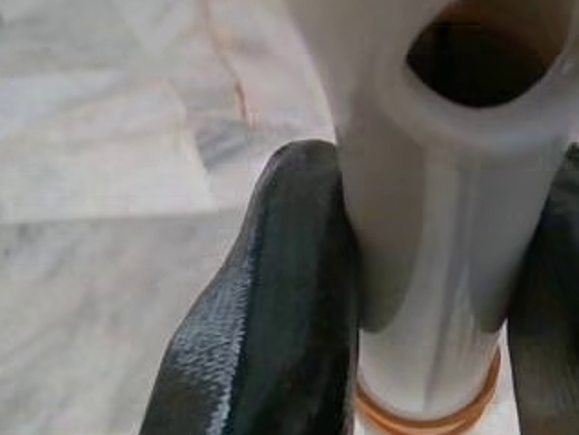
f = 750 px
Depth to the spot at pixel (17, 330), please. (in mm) 995 millimeters
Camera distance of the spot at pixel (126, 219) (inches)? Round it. 42 inches
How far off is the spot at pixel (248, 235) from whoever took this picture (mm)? 81 millimeters
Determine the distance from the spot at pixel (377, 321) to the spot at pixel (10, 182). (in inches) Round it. 45 inches
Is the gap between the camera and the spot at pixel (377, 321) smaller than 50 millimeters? no
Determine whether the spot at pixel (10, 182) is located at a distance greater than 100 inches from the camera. no
